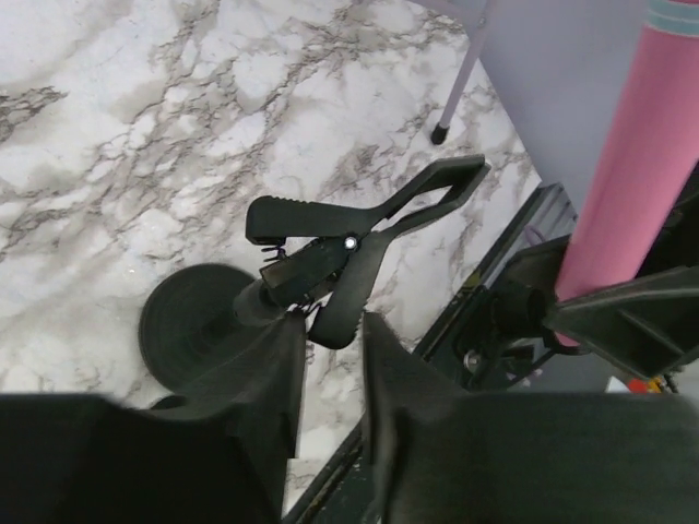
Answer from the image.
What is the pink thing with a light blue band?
It is a pink cylinder, like a tube or rod, held in a black clip.
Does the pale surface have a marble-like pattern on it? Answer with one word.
Yes
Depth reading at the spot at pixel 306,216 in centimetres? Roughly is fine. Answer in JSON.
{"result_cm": 17}
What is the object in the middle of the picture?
It is a black spring clip mounted on a stand with a round base.
